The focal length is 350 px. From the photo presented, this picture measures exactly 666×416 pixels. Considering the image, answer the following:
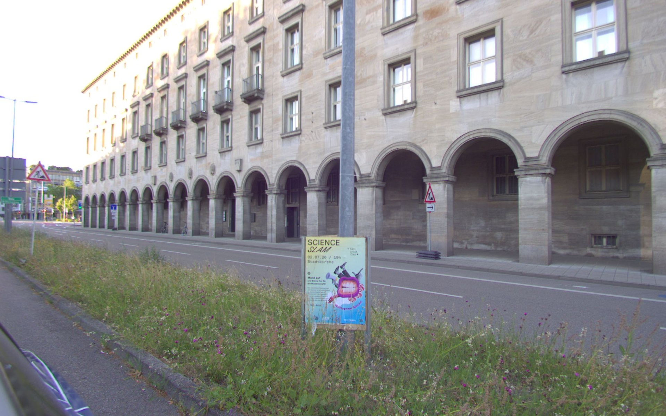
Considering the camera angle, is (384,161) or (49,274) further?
(384,161)

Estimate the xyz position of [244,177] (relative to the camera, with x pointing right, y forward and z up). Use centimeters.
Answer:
(-579, 2399, 198)

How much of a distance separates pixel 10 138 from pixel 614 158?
3211cm

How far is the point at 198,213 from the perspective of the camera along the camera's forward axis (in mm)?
29417

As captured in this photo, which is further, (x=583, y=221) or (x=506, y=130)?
(x=583, y=221)

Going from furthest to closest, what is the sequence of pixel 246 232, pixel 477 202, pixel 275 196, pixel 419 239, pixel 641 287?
pixel 246 232
pixel 275 196
pixel 419 239
pixel 477 202
pixel 641 287

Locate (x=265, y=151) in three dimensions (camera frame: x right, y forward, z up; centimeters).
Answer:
(-408, 2261, 352)

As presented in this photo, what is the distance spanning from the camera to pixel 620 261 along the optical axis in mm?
12437

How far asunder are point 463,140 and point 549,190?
359 cm

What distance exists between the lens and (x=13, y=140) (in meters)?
21.7

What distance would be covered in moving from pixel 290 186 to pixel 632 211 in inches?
770

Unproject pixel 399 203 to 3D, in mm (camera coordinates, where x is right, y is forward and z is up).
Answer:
(4117, 19849, 197)

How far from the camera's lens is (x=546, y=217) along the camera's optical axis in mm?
12003

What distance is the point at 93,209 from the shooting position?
48623 mm

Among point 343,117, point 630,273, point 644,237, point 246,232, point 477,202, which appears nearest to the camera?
point 343,117

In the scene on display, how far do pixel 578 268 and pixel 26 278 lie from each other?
15259 millimetres

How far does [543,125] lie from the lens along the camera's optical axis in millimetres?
12140

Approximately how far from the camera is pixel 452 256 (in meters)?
14.6

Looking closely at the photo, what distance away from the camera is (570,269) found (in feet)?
36.2

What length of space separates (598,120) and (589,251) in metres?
5.50

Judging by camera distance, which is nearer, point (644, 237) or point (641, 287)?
point (641, 287)

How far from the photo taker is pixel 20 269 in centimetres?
892

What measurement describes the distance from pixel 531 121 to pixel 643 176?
4892 mm
